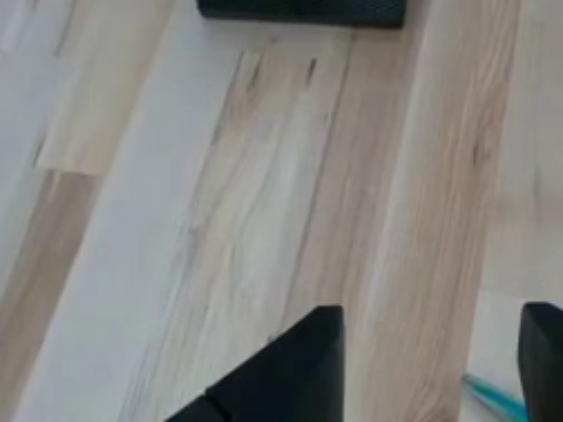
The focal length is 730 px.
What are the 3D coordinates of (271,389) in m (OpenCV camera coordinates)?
(-0.001, 0.019, 0.076)

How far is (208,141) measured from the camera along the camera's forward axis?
346mm

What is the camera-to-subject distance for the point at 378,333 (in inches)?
11.39

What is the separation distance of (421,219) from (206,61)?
138 millimetres

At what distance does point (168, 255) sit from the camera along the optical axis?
1.065 ft

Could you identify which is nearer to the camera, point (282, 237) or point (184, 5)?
point (282, 237)

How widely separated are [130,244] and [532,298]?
0.175 metres

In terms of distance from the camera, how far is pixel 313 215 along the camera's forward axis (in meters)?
0.318

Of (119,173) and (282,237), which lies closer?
(282,237)

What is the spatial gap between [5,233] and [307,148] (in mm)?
143

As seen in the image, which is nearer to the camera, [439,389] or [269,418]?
[269,418]

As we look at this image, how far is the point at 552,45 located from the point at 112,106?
0.215 m

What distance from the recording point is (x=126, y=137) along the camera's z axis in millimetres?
357

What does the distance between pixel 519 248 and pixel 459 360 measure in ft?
0.177

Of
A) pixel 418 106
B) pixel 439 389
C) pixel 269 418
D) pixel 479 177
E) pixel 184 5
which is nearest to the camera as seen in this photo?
pixel 269 418

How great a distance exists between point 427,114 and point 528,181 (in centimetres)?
5.6

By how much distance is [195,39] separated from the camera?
0.375m

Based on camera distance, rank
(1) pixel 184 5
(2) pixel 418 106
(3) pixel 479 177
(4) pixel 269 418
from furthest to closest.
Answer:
(1) pixel 184 5, (2) pixel 418 106, (3) pixel 479 177, (4) pixel 269 418

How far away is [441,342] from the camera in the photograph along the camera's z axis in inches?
11.11

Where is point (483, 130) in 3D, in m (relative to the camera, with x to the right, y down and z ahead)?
(0.092, -0.036, 0.319)

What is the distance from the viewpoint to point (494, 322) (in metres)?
0.280

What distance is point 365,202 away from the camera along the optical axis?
0.316m

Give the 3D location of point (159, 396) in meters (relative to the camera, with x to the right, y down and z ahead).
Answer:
(-0.048, 0.074, 0.298)
